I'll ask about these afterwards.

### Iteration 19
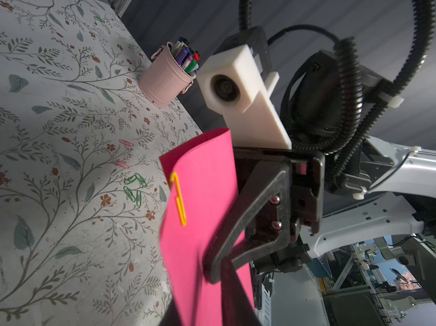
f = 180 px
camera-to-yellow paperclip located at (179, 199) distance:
8 centimetres
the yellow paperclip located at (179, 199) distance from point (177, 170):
1 centimetre
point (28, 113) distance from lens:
22 centimetres
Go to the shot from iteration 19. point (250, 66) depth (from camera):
11 centimetres
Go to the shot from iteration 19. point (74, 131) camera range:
26 centimetres

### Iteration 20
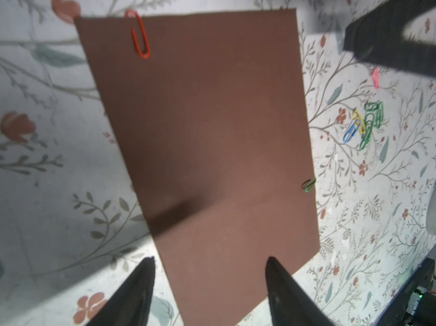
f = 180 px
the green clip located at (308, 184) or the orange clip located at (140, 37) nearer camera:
The orange clip
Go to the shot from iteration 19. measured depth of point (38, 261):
17 centimetres
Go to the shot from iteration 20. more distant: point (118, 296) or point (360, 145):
Point (360, 145)

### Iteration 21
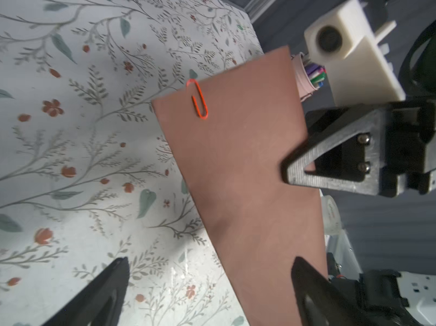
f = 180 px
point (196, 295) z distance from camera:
22 centimetres
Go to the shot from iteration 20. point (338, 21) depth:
17 centimetres

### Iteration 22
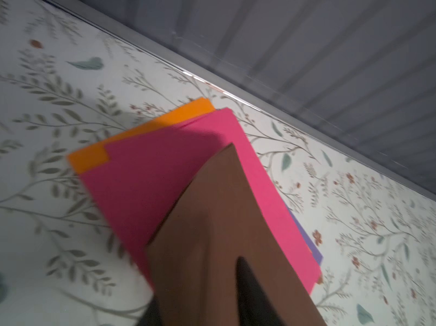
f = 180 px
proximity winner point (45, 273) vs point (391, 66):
Point (45, 273)

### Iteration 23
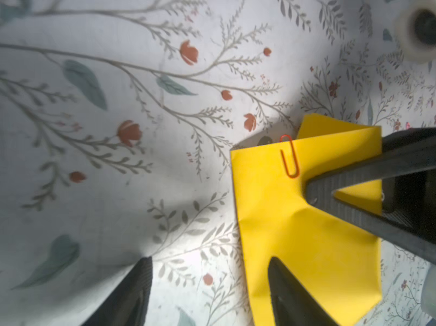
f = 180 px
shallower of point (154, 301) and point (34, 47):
Point (34, 47)
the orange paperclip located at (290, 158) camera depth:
12 centimetres
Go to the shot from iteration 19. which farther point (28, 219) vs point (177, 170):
Point (28, 219)
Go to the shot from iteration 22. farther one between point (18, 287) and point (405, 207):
Point (405, 207)
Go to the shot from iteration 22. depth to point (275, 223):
21 centimetres
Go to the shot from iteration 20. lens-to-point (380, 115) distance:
23 centimetres
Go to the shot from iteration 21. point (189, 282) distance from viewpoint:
22 centimetres
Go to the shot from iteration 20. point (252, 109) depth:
14 centimetres
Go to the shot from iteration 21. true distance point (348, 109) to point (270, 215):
10 centimetres
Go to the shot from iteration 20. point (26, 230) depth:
8 centimetres
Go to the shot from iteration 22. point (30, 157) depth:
12 centimetres
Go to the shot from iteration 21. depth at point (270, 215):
15 centimetres
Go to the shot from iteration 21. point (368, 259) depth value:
69 centimetres
